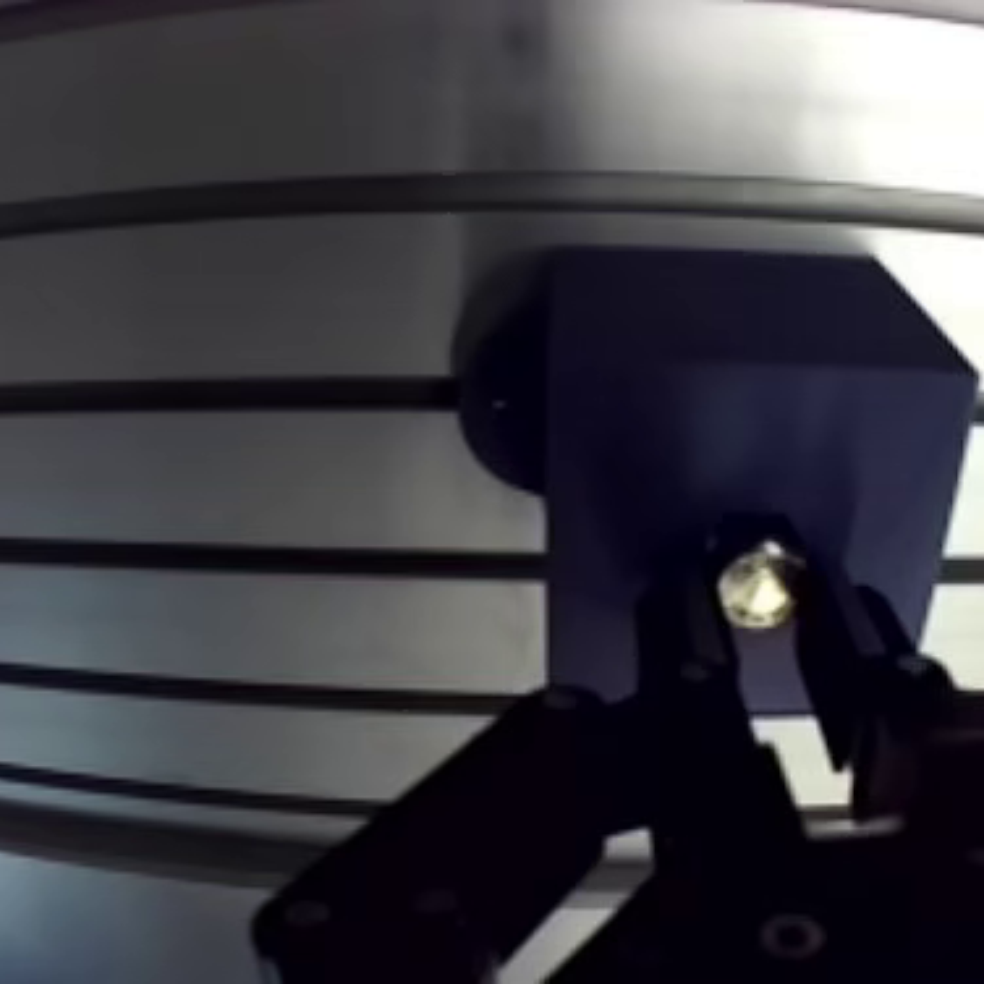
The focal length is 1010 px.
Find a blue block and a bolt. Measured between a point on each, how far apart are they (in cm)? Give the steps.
Blue block: pixel (747, 433), depth ≈ 16.8 cm
Bolt: pixel (760, 582), depth ≈ 16.9 cm
Difference in the image plane ≈ 2.5 cm
Depth difference = 16.9 − 16.8 = 0.1 cm
Total distance = √(difference in the image plane² + depth difference²) = √(2.5² + 0.1²) = 2.5 cm
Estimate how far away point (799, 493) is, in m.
0.173
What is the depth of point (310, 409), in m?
0.244
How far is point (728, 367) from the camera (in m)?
0.163
